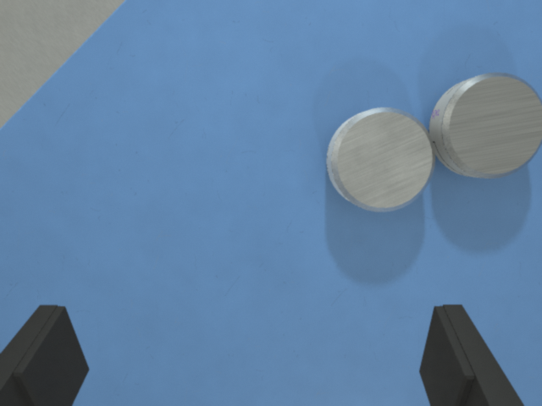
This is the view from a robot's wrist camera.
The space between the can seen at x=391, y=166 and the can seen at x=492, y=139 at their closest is 8 millimeters.
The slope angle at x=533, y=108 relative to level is 0 deg.
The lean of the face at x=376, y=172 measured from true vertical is 90 deg.
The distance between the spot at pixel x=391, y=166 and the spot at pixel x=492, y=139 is 83 millimeters.
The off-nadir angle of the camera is 7 deg.
